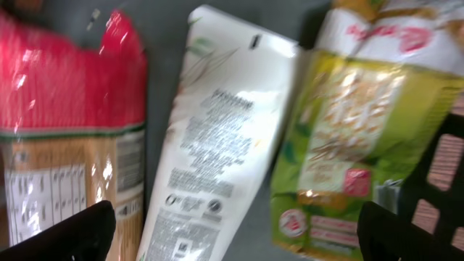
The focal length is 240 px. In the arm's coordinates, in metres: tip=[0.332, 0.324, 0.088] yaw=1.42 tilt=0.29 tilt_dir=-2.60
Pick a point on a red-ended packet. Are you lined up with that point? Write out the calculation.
Red-ended packet: at (73, 90)
Going straight down, the gripper lands at: (246, 170)
Offset right in the image ≈ -0.085 m
Offset up in the image ≈ 0.046 m
Image right, in the arm's axes = (cos(yaw), sin(yaw)) = (cos(1.42), sin(1.42)) = (0.150, 0.989)
Image up, in the arm's axes = (-sin(yaw), cos(yaw)) = (-0.989, 0.150)
Move = offset right × image right + offset up × image up = -0.085 × (0.150, 0.989) + 0.046 × (-0.989, 0.150) = (-0.058, -0.077) m
Target = tip + move = (0.332, 0.324) + (-0.058, -0.077) = (0.274, 0.247) m
Length of the move = √((-0.058)² + (-0.077)²) = 0.096 m
Lined up (within 0.02 m)? 0.096 ≥ 0.02, so no
